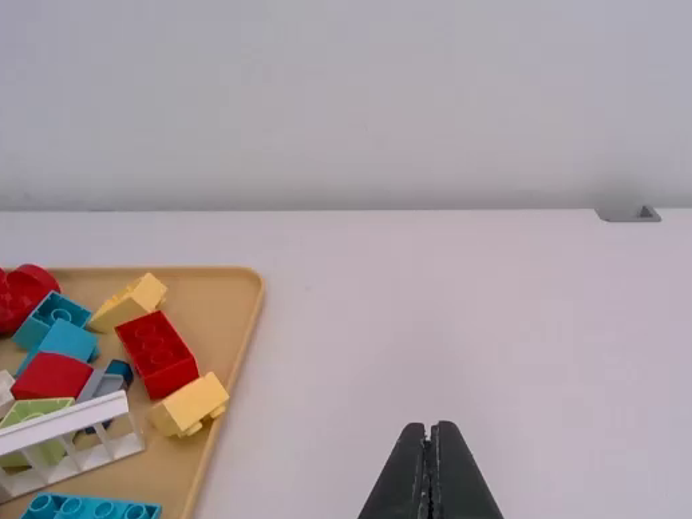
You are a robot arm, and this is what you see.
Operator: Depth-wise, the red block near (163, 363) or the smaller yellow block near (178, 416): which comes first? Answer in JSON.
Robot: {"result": "smaller yellow block"}
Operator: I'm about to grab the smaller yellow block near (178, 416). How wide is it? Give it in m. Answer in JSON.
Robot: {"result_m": 0.024}
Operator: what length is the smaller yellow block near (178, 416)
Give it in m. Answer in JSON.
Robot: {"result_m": 0.047}
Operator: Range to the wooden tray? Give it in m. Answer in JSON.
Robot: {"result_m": 0.419}
